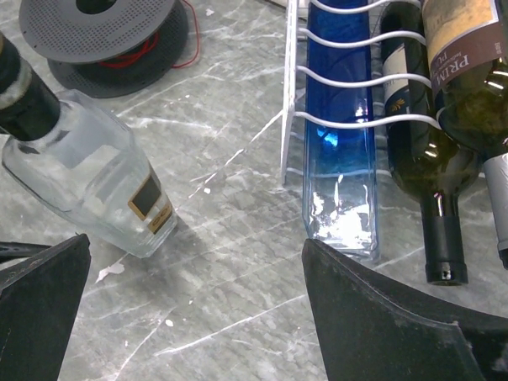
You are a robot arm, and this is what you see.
Prompt: Which side of the brown label at pixel (463, 27) is its near side to the gripper, left or right, as the camera sees it?
Response: left

Prompt: Interpolating halfway from the wine bottle at pixel (433, 166) toward the spool at pixel (111, 42), is the new point to the right or left of where you started?
Response: left

Prompt: If you tore the picture into two strips with a vertical tear separating the brown label at pixel (463, 27) from the spool at pixel (111, 42), which strip would the brown label at pixel (463, 27) be on, the left or right strip?
Response: right

